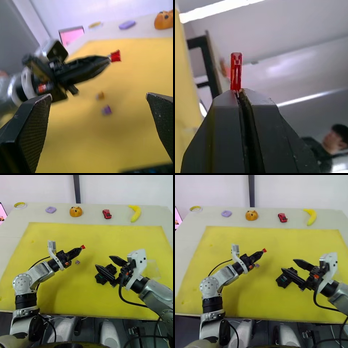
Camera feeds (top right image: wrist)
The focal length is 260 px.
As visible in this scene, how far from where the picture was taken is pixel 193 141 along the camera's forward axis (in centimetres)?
6.7

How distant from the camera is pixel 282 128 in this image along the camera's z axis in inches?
2.83

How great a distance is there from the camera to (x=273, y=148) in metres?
0.065

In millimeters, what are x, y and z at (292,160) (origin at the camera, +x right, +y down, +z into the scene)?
(7, 17, 64)

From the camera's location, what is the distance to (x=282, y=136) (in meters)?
0.070

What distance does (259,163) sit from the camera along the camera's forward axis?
62 mm

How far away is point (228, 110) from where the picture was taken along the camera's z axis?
0.075 m

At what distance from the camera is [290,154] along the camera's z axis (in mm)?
66

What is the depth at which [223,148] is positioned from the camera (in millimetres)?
63

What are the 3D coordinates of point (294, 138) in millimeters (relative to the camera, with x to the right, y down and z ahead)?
(8, 13, 70)

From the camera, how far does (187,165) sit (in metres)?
0.061
